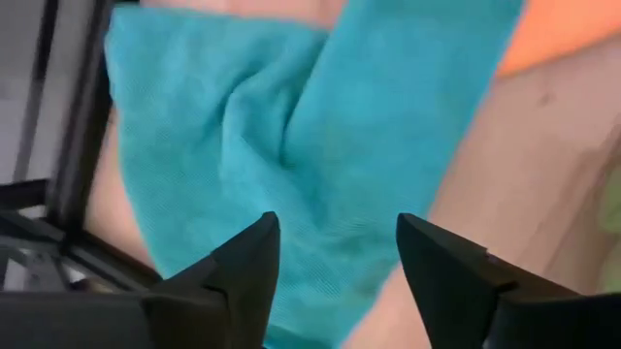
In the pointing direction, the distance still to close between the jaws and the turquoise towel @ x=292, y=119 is 87 mm.
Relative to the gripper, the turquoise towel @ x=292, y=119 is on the left.
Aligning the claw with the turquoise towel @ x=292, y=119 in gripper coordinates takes 22 mm to the left and 25 mm up.
